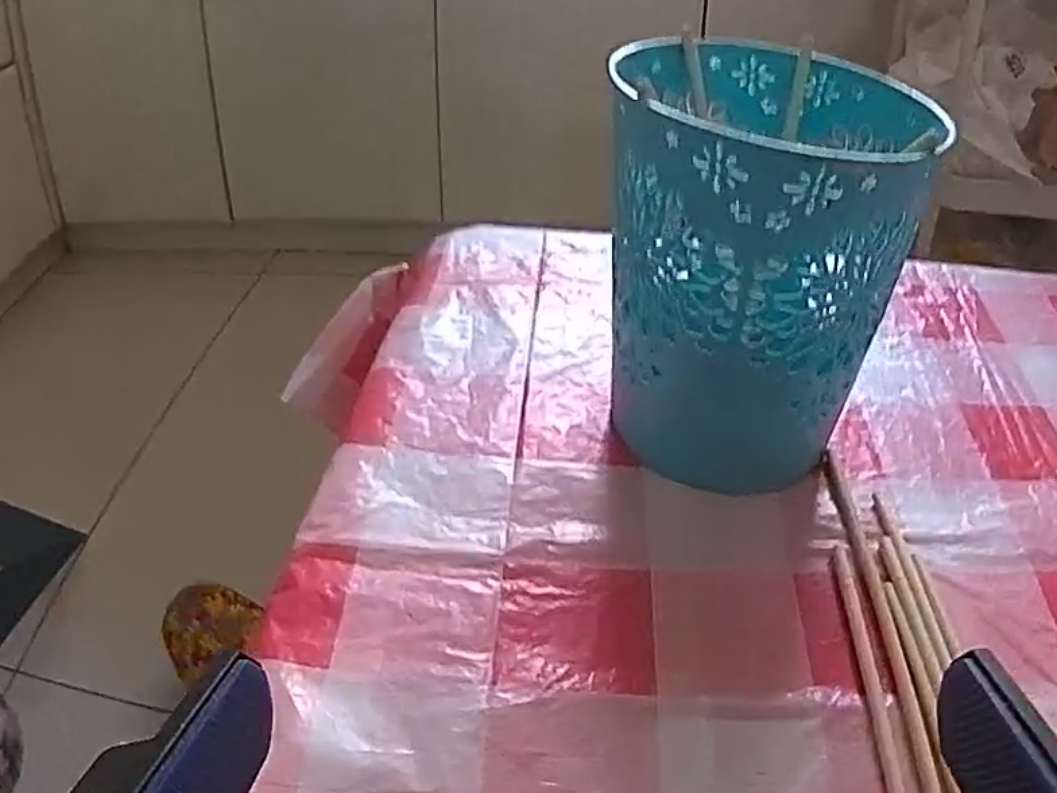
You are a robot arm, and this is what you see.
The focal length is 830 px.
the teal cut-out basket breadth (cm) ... 10.6
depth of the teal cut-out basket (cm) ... 26.3
